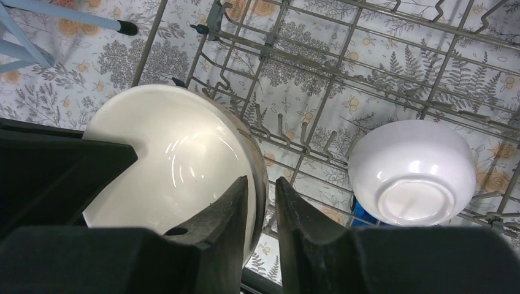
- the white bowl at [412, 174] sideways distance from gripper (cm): 12.3 to the right
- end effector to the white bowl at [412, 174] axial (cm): 4.1
